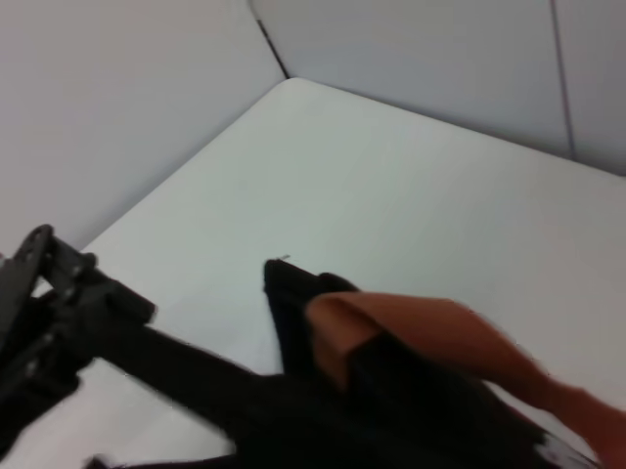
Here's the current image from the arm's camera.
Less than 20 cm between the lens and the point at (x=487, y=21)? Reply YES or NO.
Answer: NO
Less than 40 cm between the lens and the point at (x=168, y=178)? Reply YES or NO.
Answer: NO
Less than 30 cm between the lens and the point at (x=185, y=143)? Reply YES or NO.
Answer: NO
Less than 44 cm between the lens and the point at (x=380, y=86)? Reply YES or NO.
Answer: NO
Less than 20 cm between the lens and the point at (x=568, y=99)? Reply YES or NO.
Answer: NO
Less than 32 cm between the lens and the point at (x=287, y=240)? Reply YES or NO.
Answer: NO
